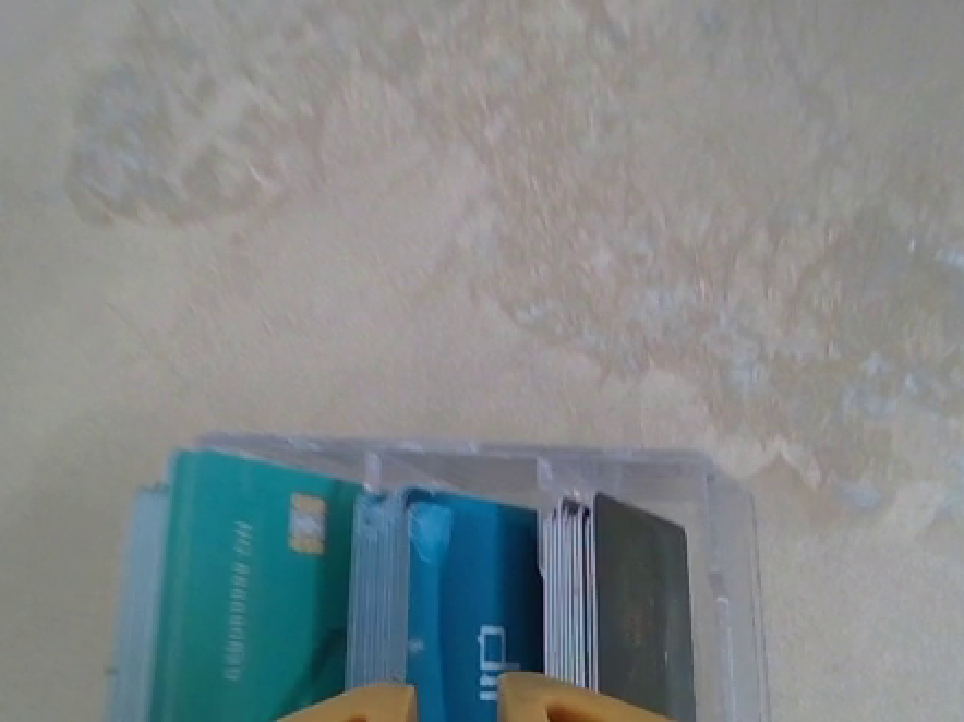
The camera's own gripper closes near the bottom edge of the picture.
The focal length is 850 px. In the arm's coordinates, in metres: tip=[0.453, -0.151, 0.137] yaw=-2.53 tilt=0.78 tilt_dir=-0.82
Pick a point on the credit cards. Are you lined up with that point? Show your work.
Credit cards: at (245, 563)
Where the gripper would land if it went straight down: (513, 696)
Offset right in the picture ≈ -0.043 m
Offset up in the picture ≈ 0.023 m
Picture right, in the arm's axes = (cos(yaw), sin(yaw)) = (cos(-2.53), sin(-2.53)) = (-0.819, -0.574)
Picture up, in the arm's axes = (-sin(yaw), cos(yaw)) = (0.574, -0.819)
Move = offset right × picture right + offset up × picture up = -0.043 × (-0.819, -0.574) + 0.023 × (0.574, -0.819) = (0.048, 0.006) m
New position = tip + move = (0.453, -0.151) + (0.048, 0.006) = (0.501, -0.145) m
Distance to move = √(0.048² + 0.006²) = 0.048 m
Lined up (within 0.02 m)? 0.048 ≥ 0.02, so no
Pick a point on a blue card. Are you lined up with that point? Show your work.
Blue card: at (474, 607)
Where the gripper would land if it went straight down: (513, 696)
Offset right in the picture ≈ -0.004 m
Offset up in the picture ≈ 0.016 m
Picture right, in the arm's axes = (cos(yaw), sin(yaw)) = (cos(-2.53), sin(-2.53)) = (-0.819, -0.574)
Picture up, in the arm's axes = (-sin(yaw), cos(yaw)) = (0.574, -0.819)
Move = offset right × picture right + offset up × picture up = -0.004 × (-0.819, -0.574) + 0.016 × (0.574, -0.819) = (0.012, -0.011) m
New position = tip + move = (0.453, -0.151) + (0.012, -0.011) = (0.465, -0.162) m
Distance to move = √(0.012² + (-0.011)²) = 0.016 m
Lined up (within 0.02 m)? 0.016 < 0.02, so yes
